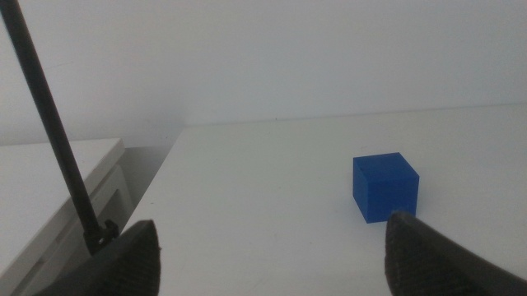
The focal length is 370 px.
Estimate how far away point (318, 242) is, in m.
0.37
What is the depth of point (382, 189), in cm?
36.6
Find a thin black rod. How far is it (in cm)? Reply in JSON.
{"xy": [49, 123], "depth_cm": 42.4}
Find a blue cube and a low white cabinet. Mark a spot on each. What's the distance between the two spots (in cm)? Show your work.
Blue cube: at (386, 188), depth ≈ 36.6 cm
Low white cabinet: at (49, 176), depth ≈ 54.3 cm
Gap in the image plane ≈ 43.0 cm
Depth gap = 54.3 − 36.6 = 17.7 cm
Straight-line distance = √(gap in the image plane² + depth gap²) = √(43.0² + 17.7²) = 46.5 cm
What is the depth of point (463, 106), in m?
0.62
